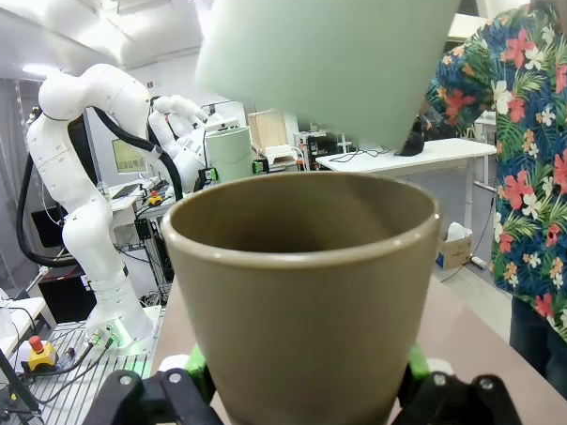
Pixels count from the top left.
Which is farther out, the spot at (5,259) or the tan-brown cup at (304,288)?
the spot at (5,259)
Does the camera see the spot at (103,102) at a greater distance than the spot at (396,267)? (Y/N)
Y
what is distance of the spot at (30,289) to the camera
approximately 308.5 cm
I'm trying to figure out how much farther back the spot at (372,219) is than the spot at (350,342). Any idea?
approximately 4.6 cm
depth from camera for the spot at (192,204)
approximately 10.1 cm
